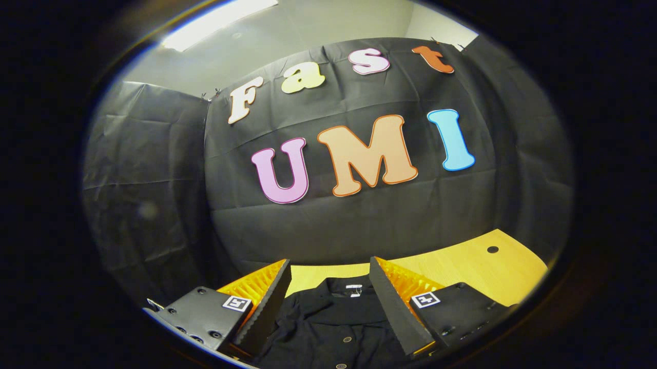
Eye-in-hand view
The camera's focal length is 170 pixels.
1. Give the 3D distance separating the small white tag at <354, 288> and the garment at <334, 323>.
1) 32 centimetres
2) 17 centimetres
2)
2. distance from camera to the garment at <334, 323>?
1) 35 centimetres
2) 58 centimetres
3) 95 centimetres
1)
3. Judge whether the small white tag at <354, 288> lies more than 86 centimetres away from the camera.
1) No
2) Yes
1)
